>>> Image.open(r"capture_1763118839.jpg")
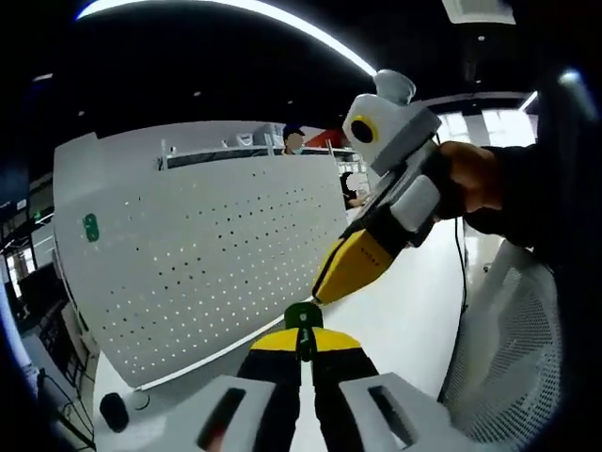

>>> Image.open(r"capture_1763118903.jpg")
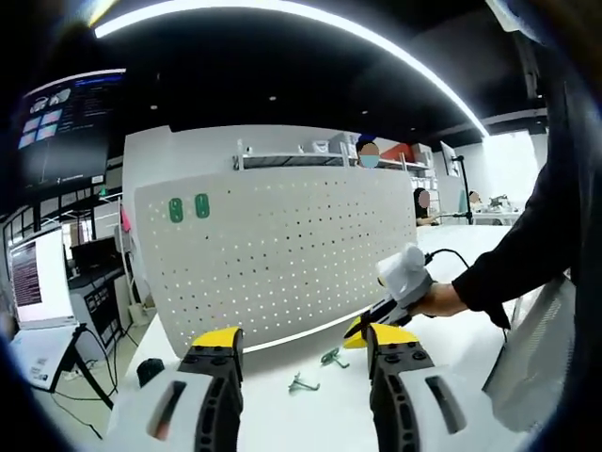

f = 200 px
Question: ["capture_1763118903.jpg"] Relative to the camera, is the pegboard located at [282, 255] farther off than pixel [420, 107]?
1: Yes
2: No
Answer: 2

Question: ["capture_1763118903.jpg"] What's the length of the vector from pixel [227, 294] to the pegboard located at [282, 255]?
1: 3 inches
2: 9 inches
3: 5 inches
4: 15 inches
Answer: 3

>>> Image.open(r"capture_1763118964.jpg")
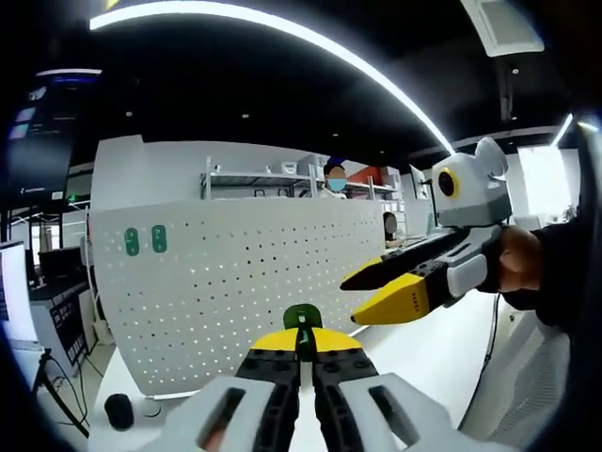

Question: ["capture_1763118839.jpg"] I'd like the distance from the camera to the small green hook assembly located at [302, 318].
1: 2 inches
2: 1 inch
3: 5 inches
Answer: 3

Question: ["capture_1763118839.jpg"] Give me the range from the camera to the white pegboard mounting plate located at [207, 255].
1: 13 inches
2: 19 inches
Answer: 1

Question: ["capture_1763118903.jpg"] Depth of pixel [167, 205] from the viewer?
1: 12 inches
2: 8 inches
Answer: 1

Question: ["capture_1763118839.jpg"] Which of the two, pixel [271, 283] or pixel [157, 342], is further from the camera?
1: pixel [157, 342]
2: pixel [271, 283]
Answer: 2

